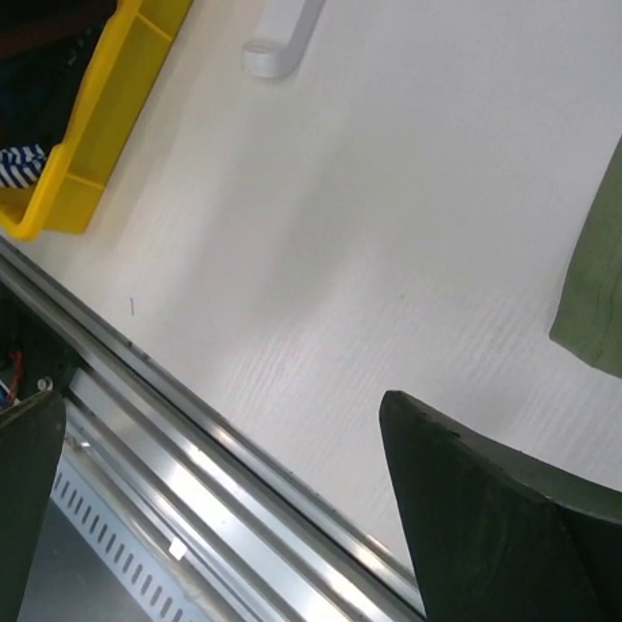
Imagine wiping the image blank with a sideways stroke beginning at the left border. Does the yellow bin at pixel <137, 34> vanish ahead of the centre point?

Yes

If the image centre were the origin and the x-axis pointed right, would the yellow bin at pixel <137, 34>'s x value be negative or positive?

Negative

